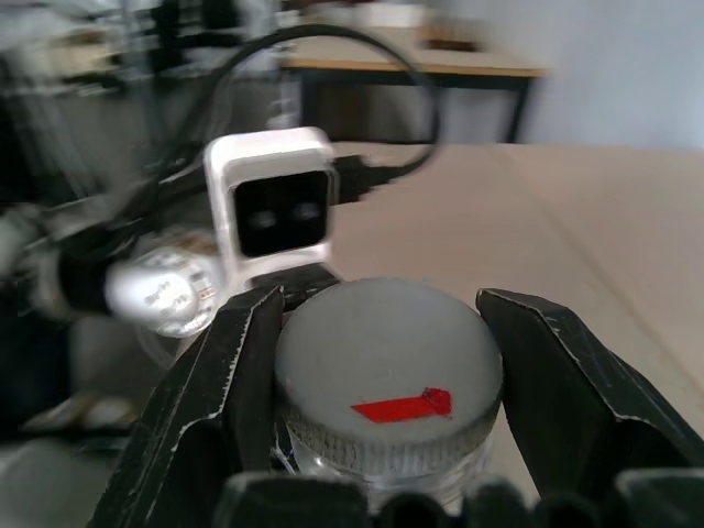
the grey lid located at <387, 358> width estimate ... 4cm.
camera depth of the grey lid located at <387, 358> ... 9cm.
